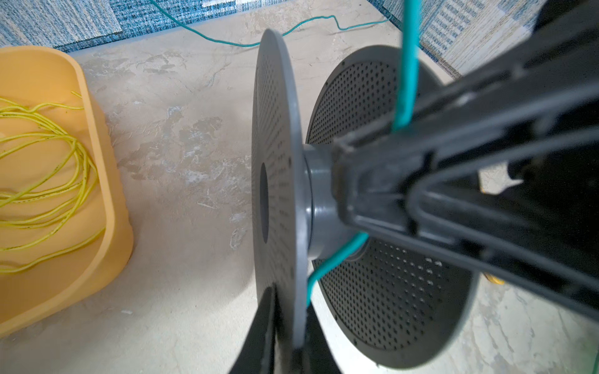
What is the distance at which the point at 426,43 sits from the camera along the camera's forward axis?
50.6 centimetres

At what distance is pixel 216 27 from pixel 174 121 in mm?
204

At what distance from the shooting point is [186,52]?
1.102 ft

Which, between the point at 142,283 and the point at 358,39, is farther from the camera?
the point at 358,39

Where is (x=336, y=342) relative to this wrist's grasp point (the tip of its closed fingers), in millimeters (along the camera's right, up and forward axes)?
(51, -105, 122)

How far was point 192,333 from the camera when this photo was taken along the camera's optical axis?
0.650 ft

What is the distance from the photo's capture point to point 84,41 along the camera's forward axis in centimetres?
32.2

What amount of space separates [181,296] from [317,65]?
38.5 centimetres

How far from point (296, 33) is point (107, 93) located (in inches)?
12.99

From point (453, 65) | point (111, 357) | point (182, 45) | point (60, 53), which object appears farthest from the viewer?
point (453, 65)

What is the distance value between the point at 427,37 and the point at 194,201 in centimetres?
61.6

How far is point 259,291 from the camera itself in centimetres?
14.3

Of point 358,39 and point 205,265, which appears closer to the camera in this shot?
point 205,265

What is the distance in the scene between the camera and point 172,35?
1.132 feet

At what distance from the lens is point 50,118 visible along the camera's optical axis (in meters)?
0.24

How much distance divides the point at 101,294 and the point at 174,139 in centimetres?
17.1

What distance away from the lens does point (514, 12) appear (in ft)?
1.25

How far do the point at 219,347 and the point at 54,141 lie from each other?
0.28 m

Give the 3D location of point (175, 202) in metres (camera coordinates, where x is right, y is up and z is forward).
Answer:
(-0.129, -0.023, 0.242)

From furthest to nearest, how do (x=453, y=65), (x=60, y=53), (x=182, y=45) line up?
(x=453, y=65) > (x=182, y=45) > (x=60, y=53)

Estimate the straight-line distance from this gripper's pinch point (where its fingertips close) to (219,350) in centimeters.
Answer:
15.5

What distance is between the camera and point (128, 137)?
261mm

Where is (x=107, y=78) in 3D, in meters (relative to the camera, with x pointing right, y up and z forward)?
(-0.250, 0.133, 0.290)

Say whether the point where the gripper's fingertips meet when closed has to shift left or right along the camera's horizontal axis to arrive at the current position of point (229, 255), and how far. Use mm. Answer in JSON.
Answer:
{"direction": "left", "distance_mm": 63}

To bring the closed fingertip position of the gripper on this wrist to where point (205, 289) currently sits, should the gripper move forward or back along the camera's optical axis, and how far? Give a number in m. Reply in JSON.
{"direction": "forward", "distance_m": 0.120}

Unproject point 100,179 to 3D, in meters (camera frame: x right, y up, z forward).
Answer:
(-0.154, 0.001, 0.173)

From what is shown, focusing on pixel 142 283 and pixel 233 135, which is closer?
pixel 142 283
